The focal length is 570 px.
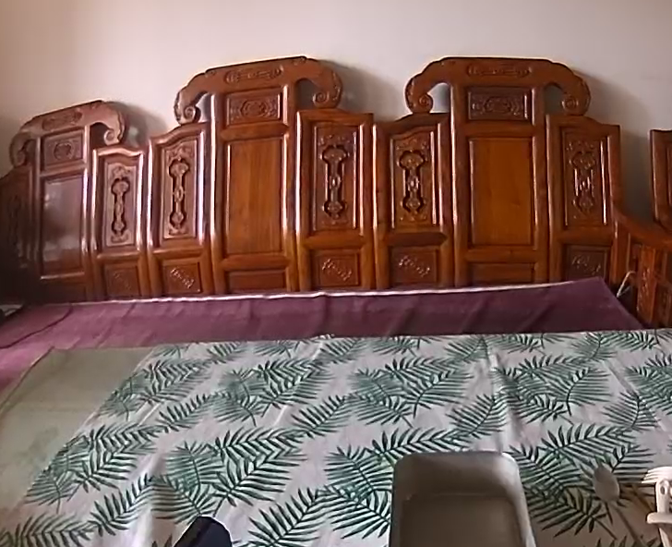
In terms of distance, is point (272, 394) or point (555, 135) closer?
point (272, 394)

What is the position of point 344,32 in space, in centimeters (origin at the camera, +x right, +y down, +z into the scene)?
(-0.3, -71.2, 158.5)

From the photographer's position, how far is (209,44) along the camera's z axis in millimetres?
1658

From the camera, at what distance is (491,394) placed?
745 millimetres

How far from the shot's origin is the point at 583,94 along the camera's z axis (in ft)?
4.782

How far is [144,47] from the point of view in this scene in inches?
66.49

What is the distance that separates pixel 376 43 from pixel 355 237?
57.5 cm

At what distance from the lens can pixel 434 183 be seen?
1.567m

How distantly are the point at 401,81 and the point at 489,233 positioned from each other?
51.6cm

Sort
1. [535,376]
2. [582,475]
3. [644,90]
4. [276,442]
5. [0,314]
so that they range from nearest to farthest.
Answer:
[582,475]
[276,442]
[535,376]
[644,90]
[0,314]

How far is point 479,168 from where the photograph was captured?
1541 millimetres

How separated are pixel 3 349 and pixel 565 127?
5.601 feet

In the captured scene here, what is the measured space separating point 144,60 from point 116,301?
767mm

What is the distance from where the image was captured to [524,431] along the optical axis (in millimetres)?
646

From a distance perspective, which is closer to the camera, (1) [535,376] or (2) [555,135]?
(1) [535,376]

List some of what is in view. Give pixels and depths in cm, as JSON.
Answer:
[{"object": "leaf-print tablecloth", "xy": [316, 433], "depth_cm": 69.7}]

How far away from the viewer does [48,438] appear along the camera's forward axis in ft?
2.433

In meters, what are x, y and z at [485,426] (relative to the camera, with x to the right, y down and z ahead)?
(0.184, 0.190, 0.672)
